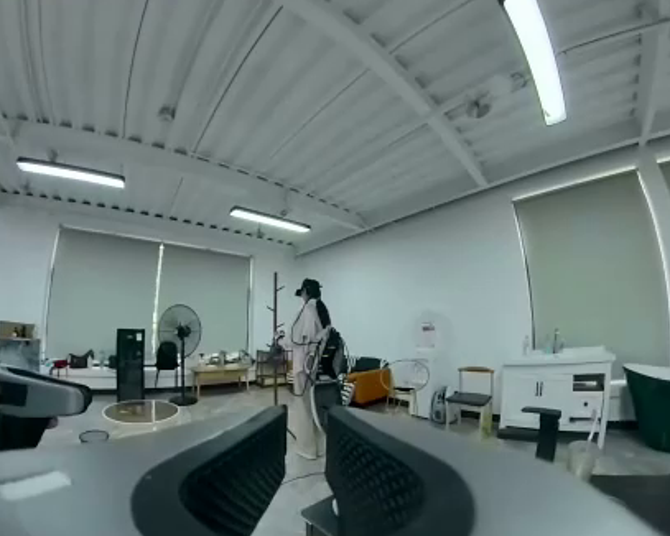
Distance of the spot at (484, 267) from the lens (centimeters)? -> 277.1 centimeters.
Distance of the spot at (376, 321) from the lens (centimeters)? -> 367.9 centimeters.
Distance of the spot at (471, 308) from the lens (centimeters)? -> 278.8 centimeters.
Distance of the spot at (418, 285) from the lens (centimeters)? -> 332.4 centimeters.
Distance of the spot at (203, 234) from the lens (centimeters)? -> 399.5 centimeters.
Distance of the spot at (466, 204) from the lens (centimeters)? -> 303.8 centimeters.
